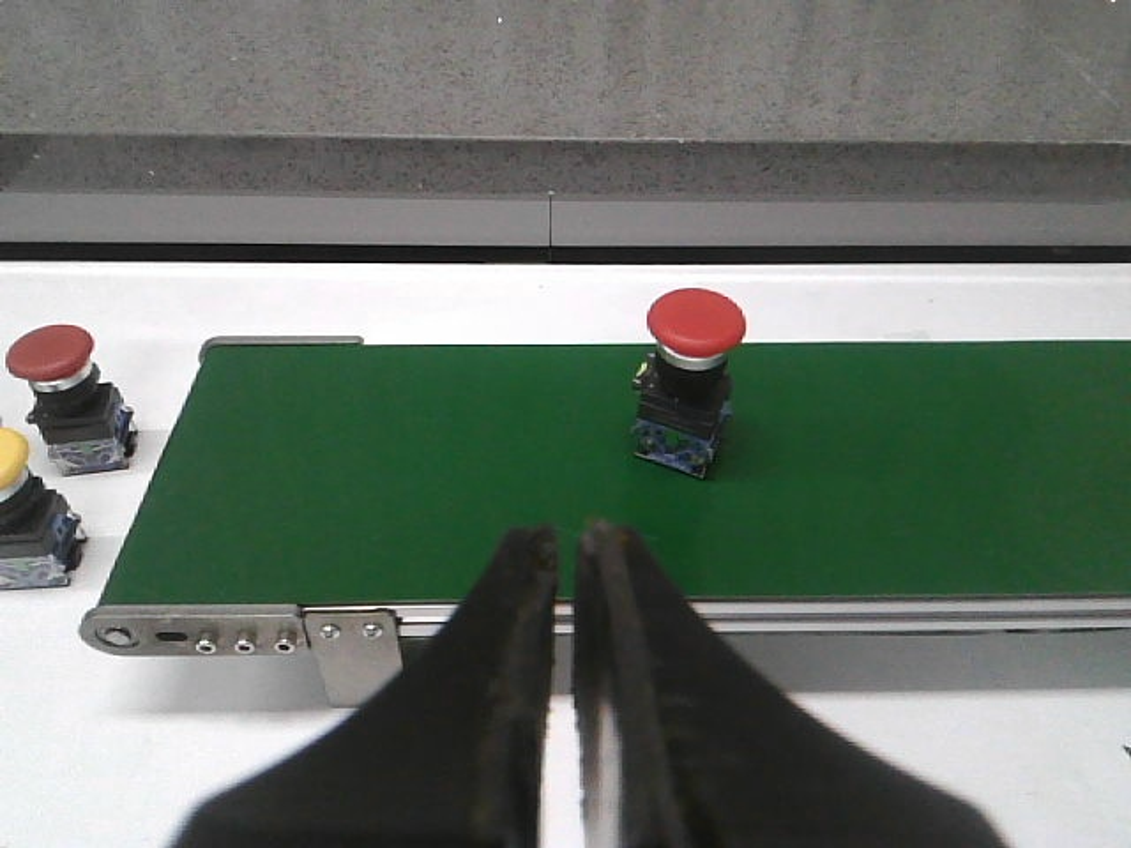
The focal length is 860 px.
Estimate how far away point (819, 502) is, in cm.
35.1
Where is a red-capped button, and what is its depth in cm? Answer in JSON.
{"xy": [53, 352], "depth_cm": 41.0}
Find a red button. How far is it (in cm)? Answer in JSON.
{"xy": [697, 322], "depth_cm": 34.1}
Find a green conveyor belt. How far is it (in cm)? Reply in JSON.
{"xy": [327, 476], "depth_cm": 35.4}
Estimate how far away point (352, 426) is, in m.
0.38
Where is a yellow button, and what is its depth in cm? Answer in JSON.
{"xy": [13, 446], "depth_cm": 36.4}
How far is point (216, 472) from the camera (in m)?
0.35
